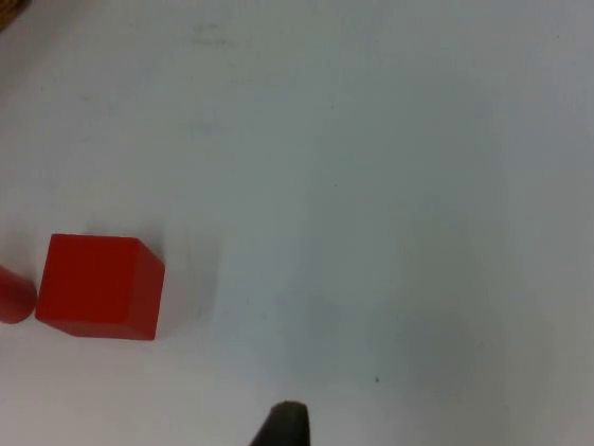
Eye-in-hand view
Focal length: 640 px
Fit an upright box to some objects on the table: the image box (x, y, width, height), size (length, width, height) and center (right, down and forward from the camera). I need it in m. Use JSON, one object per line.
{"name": "red cube", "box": [36, 234, 128, 106], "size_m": [0.050, 0.050, 0.050], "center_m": [-0.105, 0.040, 0.369]}

